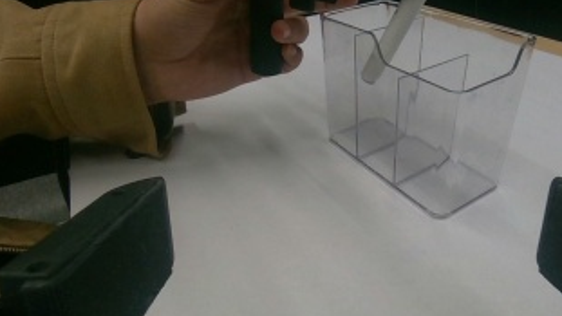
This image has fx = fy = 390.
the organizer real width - 131 mm.
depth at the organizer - 223 mm.
